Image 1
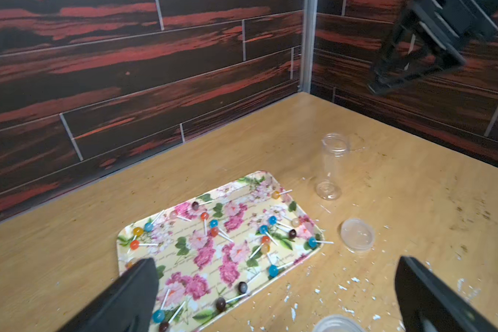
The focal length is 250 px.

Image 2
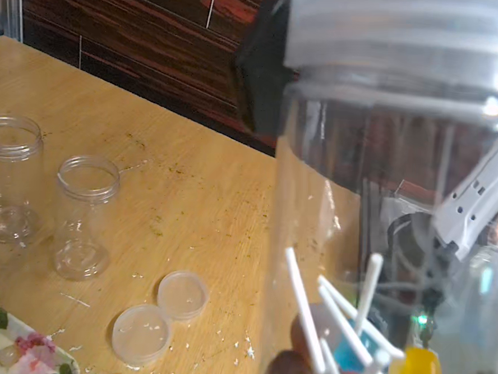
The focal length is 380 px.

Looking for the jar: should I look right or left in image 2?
left
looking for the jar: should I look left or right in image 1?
right
